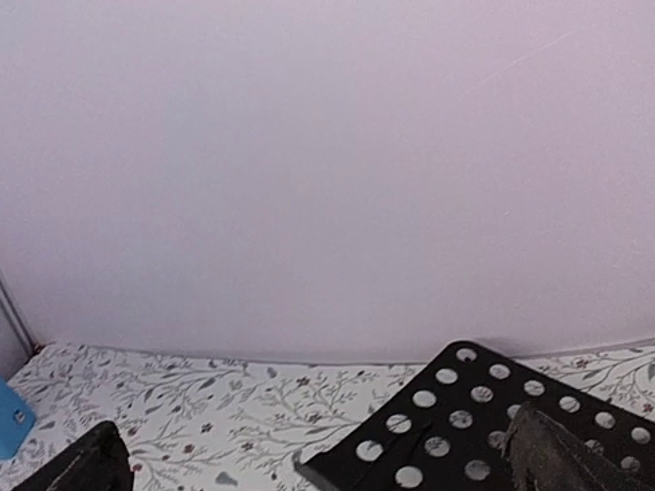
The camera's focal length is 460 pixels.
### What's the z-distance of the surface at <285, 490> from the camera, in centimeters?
Estimated at 45.0 cm.

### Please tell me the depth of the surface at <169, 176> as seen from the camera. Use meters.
Roughly 0.576 m from the viewpoint.

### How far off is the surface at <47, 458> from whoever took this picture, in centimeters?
Approximately 53.4 cm.

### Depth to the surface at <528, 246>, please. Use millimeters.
497 mm, roughly.

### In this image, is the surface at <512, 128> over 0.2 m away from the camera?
Yep

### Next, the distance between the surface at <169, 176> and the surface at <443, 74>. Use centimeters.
I'd say 36.7 cm.

